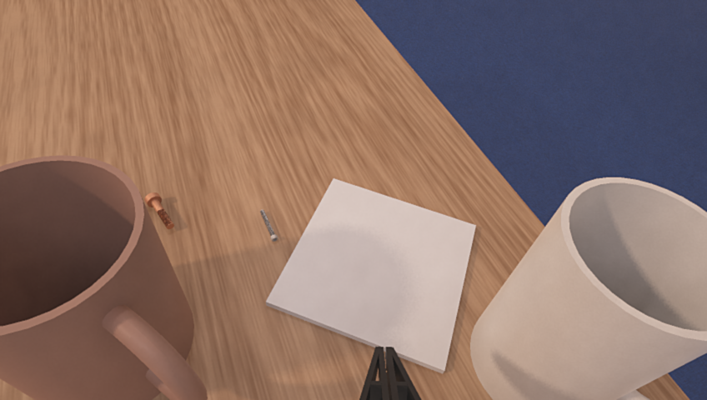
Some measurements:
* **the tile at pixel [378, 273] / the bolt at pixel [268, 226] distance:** 8 cm
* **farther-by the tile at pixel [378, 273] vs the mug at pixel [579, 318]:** 11 cm
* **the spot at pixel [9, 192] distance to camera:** 18 cm
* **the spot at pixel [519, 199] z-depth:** 32 cm
